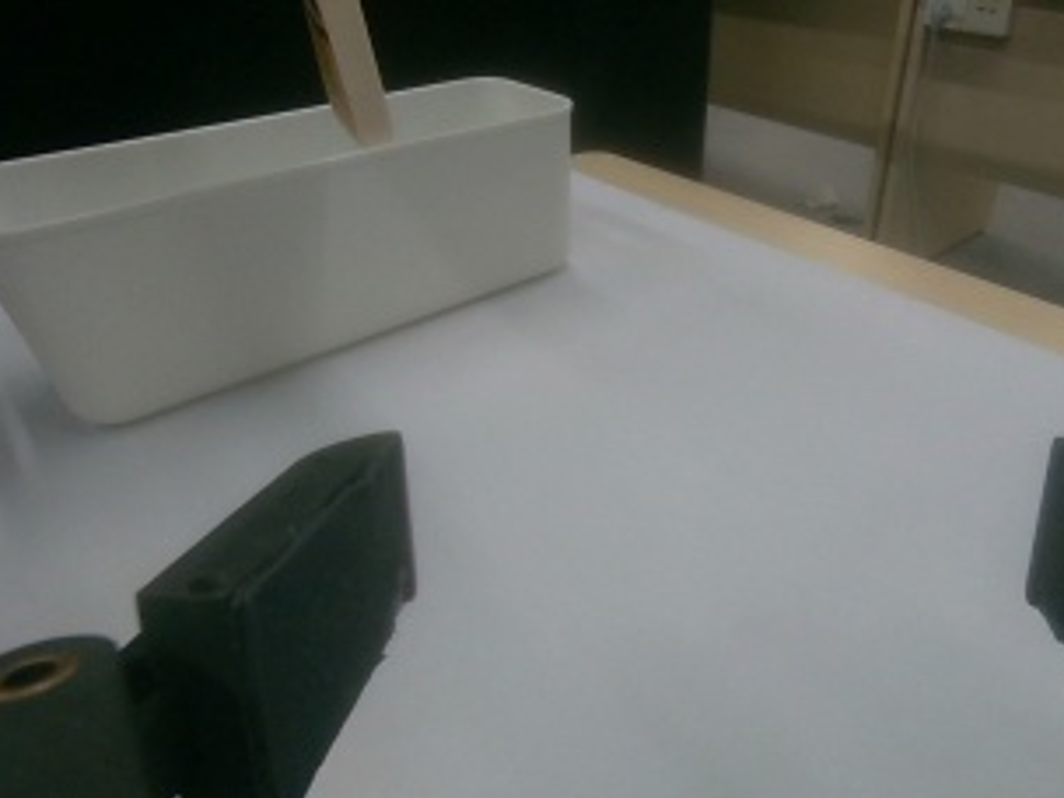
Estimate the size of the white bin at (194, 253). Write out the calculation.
Real size ≈ 25.6 cm
Edges: (0, 303), (565, 200)
Size in pixels = √((565 − 0)² + (303 − 200)²) = 574 px
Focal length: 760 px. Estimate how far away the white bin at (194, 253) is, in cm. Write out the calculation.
Depth = focal length × real size ÷ size in pixels = 760 × 25.6 ÷ 574 = 33.9 cm
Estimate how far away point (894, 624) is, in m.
0.249
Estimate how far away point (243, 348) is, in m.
0.348
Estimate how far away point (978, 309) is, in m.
0.461
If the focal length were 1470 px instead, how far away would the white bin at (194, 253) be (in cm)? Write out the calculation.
Depth = focal length × real size ÷ size in pixels = 1470 × 25.6 ÷ 574 = 65.6 cm
